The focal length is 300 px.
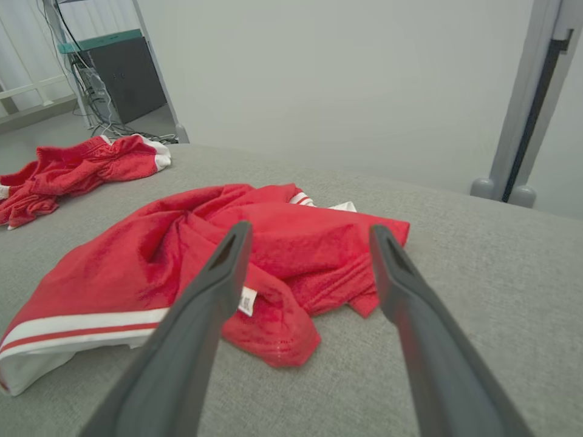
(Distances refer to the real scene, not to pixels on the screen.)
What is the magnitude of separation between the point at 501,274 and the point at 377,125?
47.3 centimetres

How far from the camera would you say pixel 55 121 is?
7.979 feet

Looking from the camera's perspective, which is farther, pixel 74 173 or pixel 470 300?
pixel 74 173

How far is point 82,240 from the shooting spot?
33.7 centimetres

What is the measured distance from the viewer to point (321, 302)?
0.666 ft

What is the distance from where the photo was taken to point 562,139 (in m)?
0.439

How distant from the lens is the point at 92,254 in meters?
0.199

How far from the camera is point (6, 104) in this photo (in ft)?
7.906

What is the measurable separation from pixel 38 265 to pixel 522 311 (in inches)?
17.25

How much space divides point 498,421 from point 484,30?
22.51 inches

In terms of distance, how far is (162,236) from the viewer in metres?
0.232

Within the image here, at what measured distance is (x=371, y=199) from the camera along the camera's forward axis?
0.334m

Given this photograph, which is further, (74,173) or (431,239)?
(74,173)

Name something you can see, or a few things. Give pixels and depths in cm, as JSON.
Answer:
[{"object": "shorts", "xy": [289, 243], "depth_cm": 20.1}]

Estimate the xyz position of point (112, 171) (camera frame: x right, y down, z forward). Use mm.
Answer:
(-261, -69, 447)

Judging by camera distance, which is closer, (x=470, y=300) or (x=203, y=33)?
(x=470, y=300)

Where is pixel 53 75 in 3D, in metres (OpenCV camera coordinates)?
(-2.005, -1.205, 2.534)

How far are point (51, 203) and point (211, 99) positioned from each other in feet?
1.960
